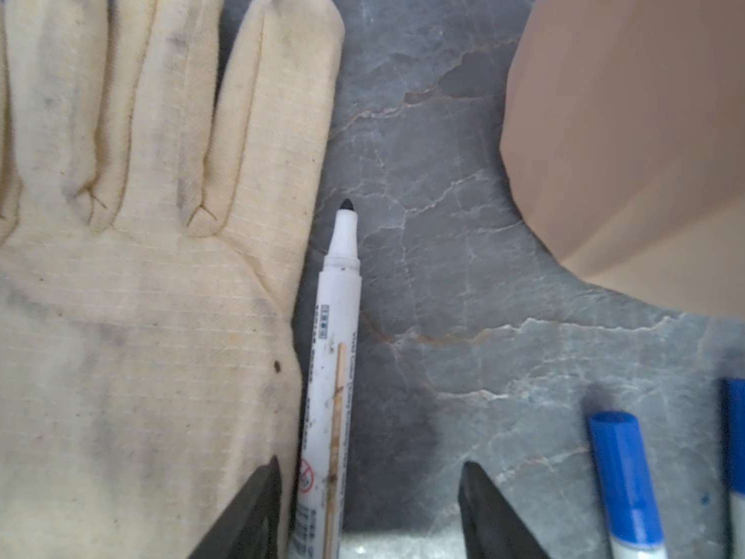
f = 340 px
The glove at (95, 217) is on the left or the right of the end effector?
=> Left
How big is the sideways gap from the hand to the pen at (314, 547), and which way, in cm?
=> 1.3 cm to the left
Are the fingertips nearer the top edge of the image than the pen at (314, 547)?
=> Yes
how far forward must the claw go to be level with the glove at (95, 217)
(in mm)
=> ~41 mm
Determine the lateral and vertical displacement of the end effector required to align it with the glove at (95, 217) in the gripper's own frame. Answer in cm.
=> 8.1 cm to the left and 6.1 cm up
